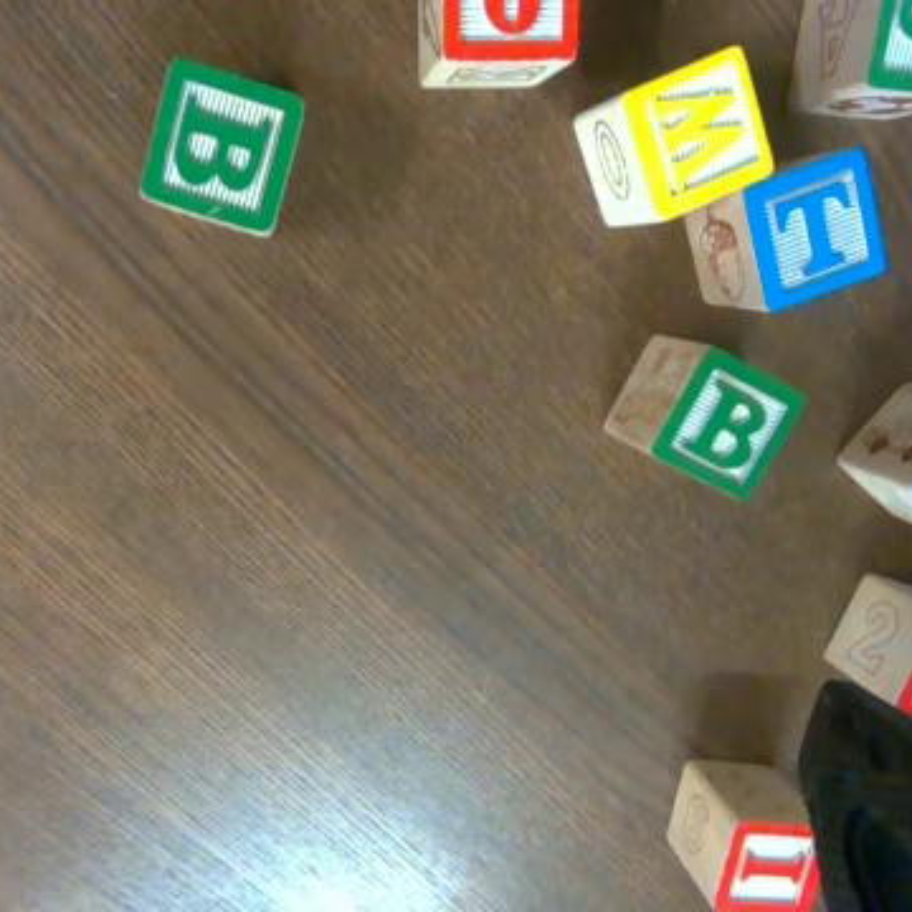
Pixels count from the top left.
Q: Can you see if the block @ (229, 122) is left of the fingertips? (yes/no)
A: yes
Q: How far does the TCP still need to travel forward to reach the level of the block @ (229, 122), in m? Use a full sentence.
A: Along the tool axis, the block @ (229, 122) sits beyond the tool tip by 0.12 m.
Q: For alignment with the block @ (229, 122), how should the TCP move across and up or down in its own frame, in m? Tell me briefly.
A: You'd move 0.02 m to the left and 0.06 m up.
